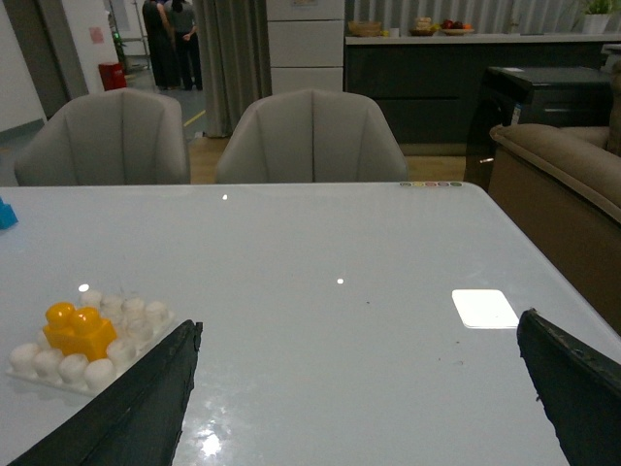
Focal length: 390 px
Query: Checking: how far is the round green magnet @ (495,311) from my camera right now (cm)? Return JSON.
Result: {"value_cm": null}
Query: How far does the camera sit from the spot at (159,306) (cm)? Return JSON.
Result: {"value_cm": 47}
Query: Where in the image do you see the smooth white square, and how far from the camera (in cm)? Return JSON.
Result: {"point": [484, 307], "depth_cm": 51}
Query: What's the depth of the spot at (338,92) in this frame (cm)? Return JSON.
Result: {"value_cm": 103}
